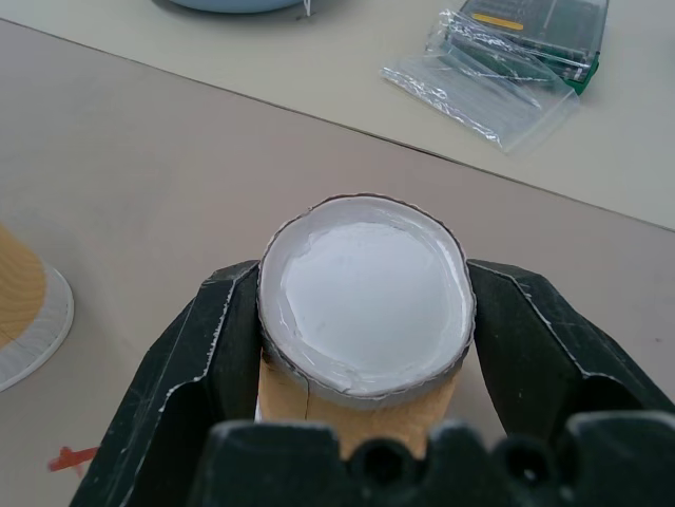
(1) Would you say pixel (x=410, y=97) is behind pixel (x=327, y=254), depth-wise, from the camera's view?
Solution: Yes.
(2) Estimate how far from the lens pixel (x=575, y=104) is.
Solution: The distance between the lens and pixel (x=575, y=104) is 30.6 centimeters.
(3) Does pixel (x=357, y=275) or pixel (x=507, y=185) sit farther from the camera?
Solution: Of pixel (x=357, y=275) and pixel (x=507, y=185), the camera is farther from pixel (x=507, y=185).
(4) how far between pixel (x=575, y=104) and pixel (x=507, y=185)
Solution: The vector from pixel (x=575, y=104) to pixel (x=507, y=185) has a length of 12.2 centimeters.
